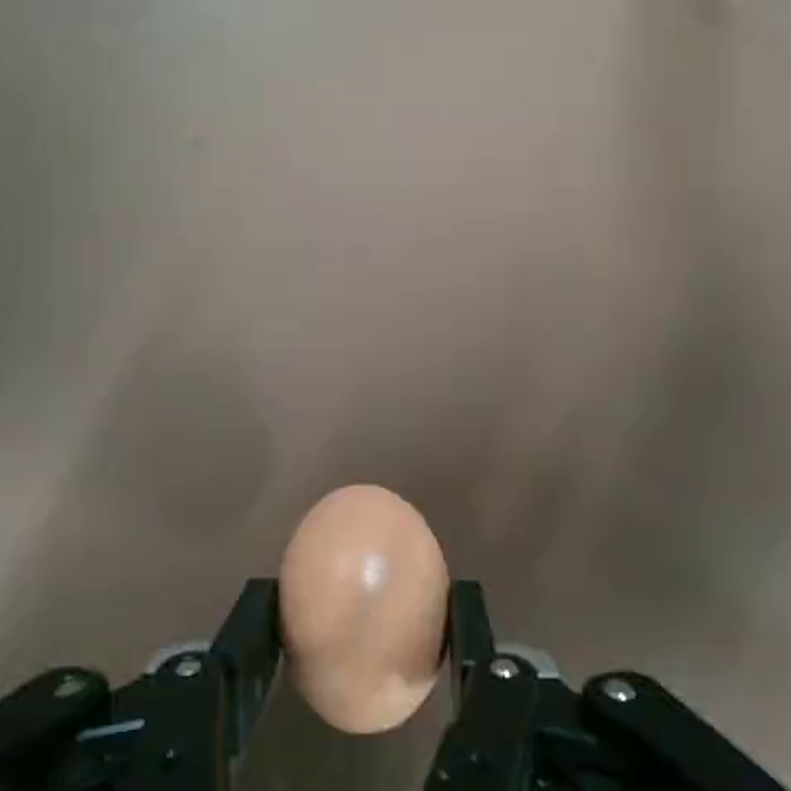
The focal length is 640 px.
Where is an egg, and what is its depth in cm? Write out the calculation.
Location: (361, 569)
Opposite edges: (363, 485), (363, 732)
Size in pixels = 732 - 485 = 247 px
True size: about 5.6 cm
Distance = focal length * true size / size in pixels = 640 * 5.6 / 247 = 14.5 cm
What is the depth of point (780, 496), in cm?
26.8
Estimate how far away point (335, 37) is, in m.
0.23
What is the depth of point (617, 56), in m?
0.26
